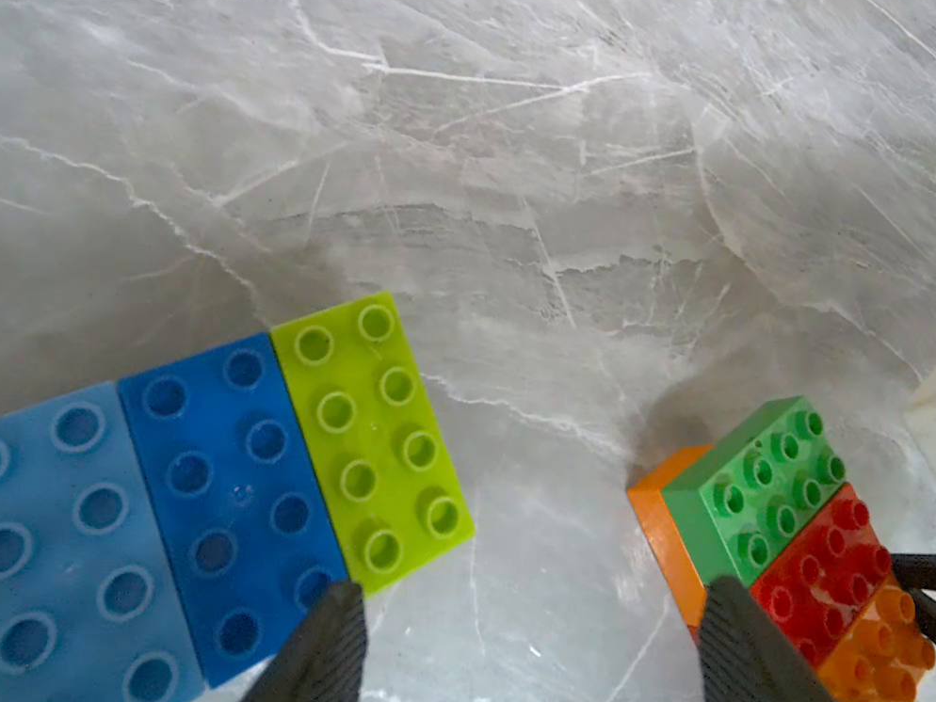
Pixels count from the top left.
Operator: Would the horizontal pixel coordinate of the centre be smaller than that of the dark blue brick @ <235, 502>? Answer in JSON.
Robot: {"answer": "no"}
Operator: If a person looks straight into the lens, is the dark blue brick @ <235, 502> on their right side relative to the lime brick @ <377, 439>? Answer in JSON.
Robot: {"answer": "yes"}
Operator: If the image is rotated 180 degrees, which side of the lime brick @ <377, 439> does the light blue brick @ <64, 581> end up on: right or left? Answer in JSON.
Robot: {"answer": "right"}
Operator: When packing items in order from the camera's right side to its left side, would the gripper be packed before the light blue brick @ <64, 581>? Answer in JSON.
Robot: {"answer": "yes"}
